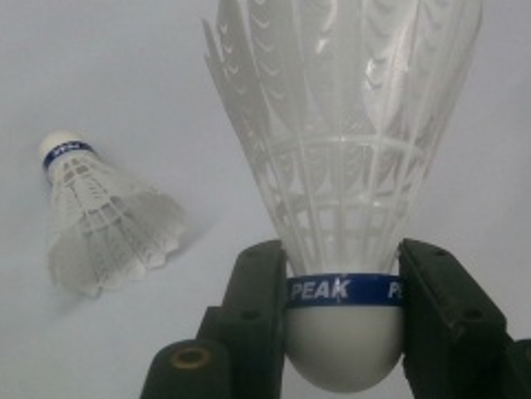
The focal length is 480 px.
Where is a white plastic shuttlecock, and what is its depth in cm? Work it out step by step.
Pixel: (111, 203)
Edge pixels: (54, 215), (177, 205)
Size in pixels = sqrt((177 - 54)**2 + (215 - 205)**2) = 123 px
Physical size ~ 5.2 cm
Distance = focal length * physical size / size in pixels = 480 * 5.2 / 123 = 20.3 cm
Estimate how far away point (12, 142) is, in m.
0.25
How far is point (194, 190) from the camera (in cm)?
26.2
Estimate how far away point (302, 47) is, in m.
0.07
